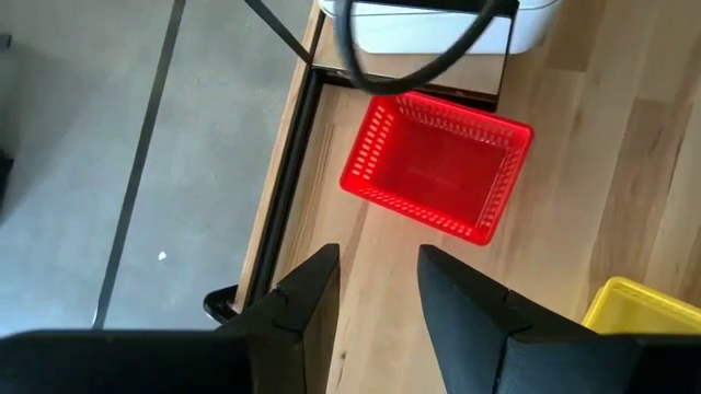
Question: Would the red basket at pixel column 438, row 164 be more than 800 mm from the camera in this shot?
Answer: no

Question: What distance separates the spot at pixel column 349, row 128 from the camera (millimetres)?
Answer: 419 mm

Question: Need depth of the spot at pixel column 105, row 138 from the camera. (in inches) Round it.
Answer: 69 in

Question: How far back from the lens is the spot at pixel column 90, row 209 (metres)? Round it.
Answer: 1.75 m

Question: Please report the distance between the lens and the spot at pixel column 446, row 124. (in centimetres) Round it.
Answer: 37 cm

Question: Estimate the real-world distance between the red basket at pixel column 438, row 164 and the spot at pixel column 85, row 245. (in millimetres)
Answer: 1981 mm

